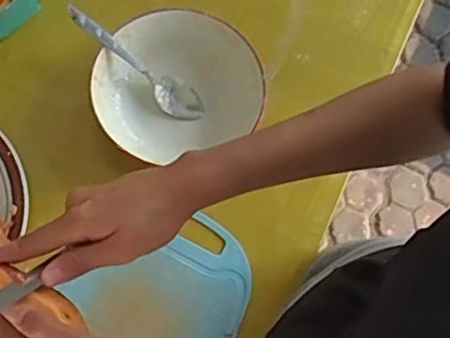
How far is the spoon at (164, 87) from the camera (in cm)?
64.5
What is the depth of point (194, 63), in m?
0.628
